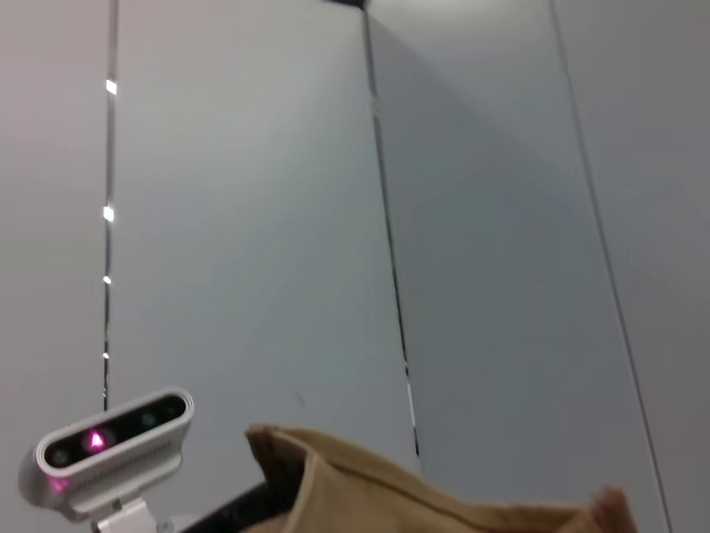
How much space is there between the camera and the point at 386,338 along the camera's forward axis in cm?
92.9

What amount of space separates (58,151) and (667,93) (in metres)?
0.682

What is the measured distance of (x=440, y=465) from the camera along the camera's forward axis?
0.848 metres

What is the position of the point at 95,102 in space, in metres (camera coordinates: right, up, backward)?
(-0.343, 0.213, -0.873)

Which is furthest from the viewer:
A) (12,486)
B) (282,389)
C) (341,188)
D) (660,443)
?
(341,188)

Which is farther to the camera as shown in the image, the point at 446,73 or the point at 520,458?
the point at 446,73

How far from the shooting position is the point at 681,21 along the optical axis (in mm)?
545

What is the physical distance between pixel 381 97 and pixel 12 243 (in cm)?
55.4

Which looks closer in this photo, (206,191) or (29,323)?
(29,323)

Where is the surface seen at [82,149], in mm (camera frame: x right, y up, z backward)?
(-349, 148, -846)

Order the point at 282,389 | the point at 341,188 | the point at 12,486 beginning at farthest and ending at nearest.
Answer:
the point at 341,188 > the point at 282,389 > the point at 12,486

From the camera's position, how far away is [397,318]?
0.947m

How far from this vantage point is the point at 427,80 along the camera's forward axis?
913 millimetres

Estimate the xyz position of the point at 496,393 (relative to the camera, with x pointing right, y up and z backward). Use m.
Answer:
(0.150, -0.141, -0.755)

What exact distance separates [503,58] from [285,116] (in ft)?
1.151

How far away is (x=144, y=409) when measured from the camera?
32.9 centimetres

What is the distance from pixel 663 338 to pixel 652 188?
0.125m

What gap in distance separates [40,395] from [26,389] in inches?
0.64

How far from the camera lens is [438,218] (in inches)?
34.41

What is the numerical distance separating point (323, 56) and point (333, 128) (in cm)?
12.6

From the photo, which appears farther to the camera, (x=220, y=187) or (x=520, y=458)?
(x=220, y=187)

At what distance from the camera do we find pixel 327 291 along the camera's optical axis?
0.917 m

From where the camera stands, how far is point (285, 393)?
0.847 m
